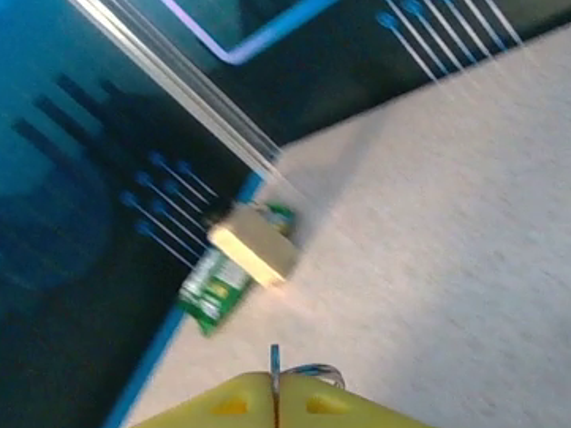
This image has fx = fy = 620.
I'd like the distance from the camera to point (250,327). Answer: approximately 63.3 centimeters
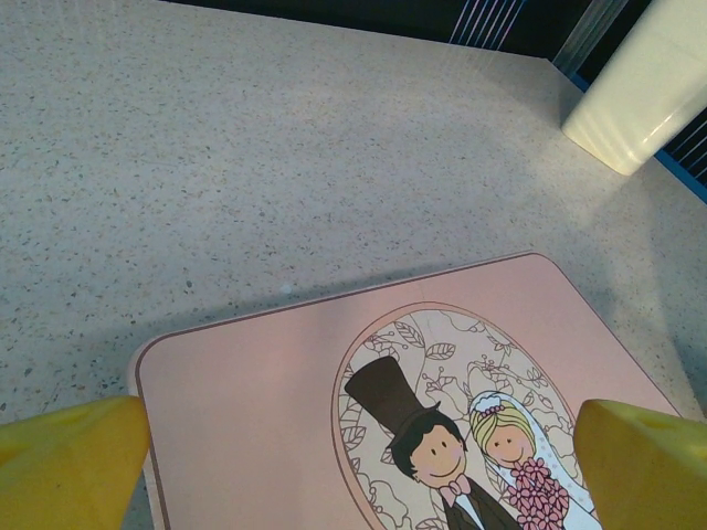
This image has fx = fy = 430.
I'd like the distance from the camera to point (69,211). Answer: approximately 28.5 centimeters
